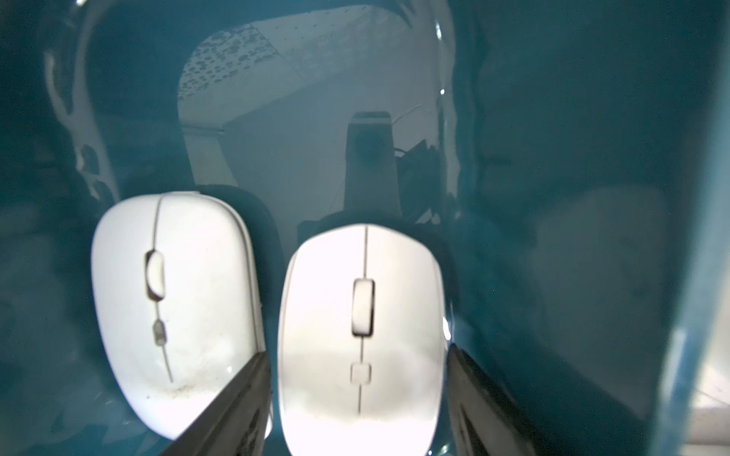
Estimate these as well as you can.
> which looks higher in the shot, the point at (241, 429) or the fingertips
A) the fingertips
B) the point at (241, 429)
A) the fingertips
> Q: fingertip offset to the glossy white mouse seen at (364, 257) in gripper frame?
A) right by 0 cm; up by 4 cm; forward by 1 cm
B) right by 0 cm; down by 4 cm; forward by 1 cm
A) right by 0 cm; up by 4 cm; forward by 1 cm
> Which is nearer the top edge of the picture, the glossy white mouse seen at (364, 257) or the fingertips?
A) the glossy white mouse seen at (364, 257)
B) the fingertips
A) the glossy white mouse seen at (364, 257)
